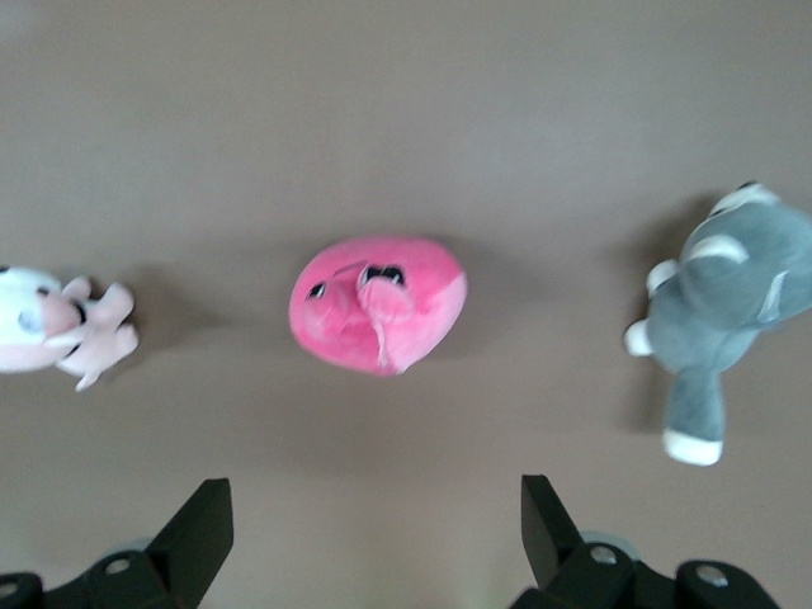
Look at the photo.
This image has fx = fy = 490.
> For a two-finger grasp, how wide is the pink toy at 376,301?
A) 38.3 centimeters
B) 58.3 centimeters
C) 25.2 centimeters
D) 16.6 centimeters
D)
